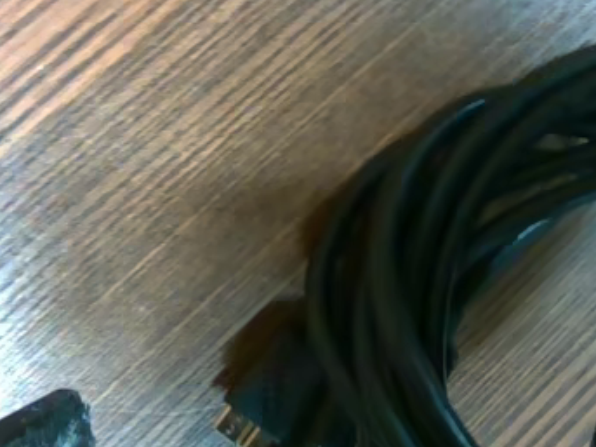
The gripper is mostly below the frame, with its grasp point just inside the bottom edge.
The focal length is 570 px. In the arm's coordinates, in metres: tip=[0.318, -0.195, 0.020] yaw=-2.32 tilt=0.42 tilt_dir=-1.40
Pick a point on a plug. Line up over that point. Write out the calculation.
Plug: at (282, 421)
Spot straight below the gripper: (316, 381)
Offset right in the image ≈ -0.005 m
Offset up in the image ≈ -0.012 m
Image right, in the arm's axes = (cos(yaw), sin(yaw)) = (cos(-2.32), sin(-2.32)) = (-0.681, -0.732)
Image up, in the arm's axes = (-sin(yaw), cos(yaw)) = (0.732, -0.681)
Move = offset right × image right + offset up × image up = -0.005 × (-0.681, -0.732) + (-0.012) × (0.732, -0.681) = (-0.005, 0.012) m
Goal = tip + move = (0.318, -0.195) + (-0.005, 0.012) = (0.313, -0.183) m
Length of the move = √((-0.005)² + 0.012²) = 0.013 m
Lined up before the move (within 0.02 m)? 0.013 < 0.02, so yes
